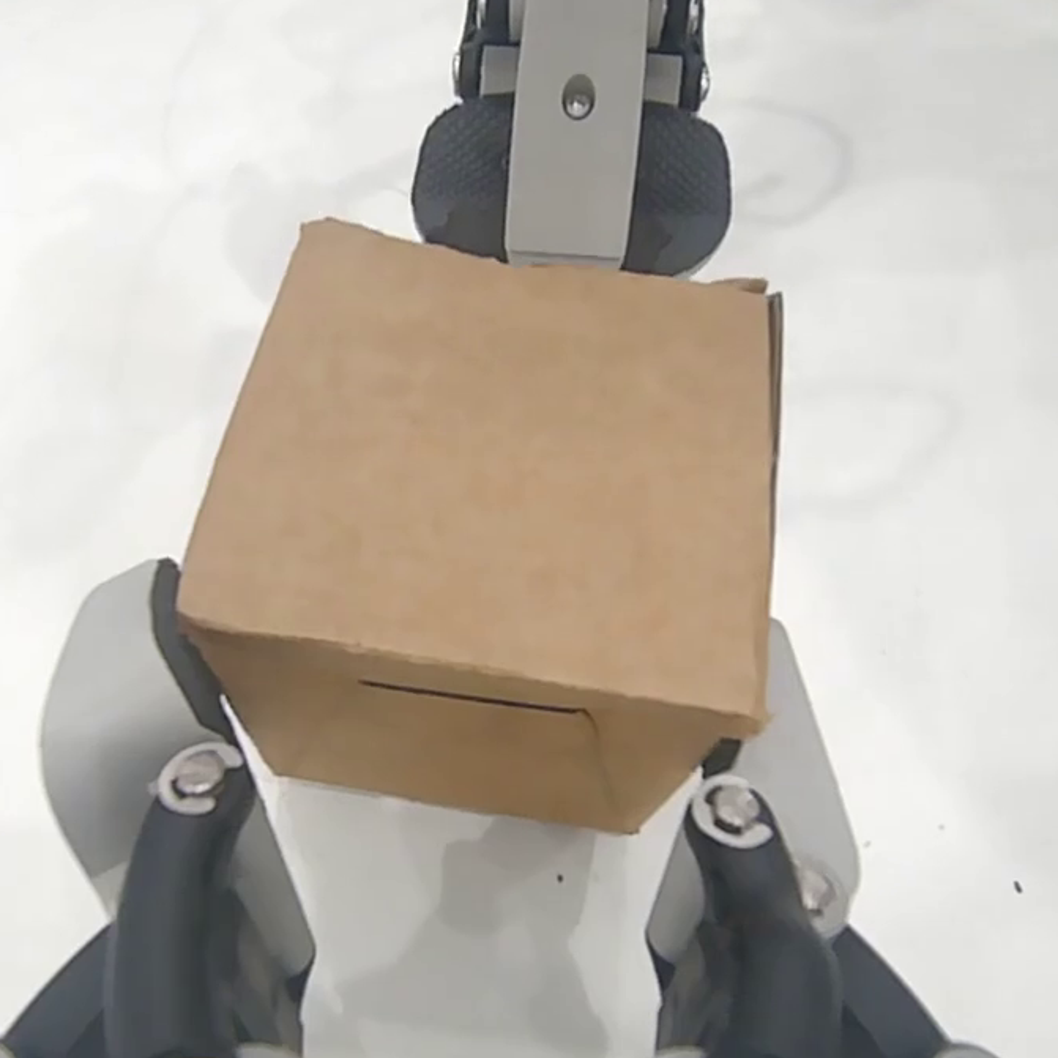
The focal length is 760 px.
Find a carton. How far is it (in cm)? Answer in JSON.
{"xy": [489, 519], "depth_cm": 9.8}
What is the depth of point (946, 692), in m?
0.176
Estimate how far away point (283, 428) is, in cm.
10.8
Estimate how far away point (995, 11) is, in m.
0.298
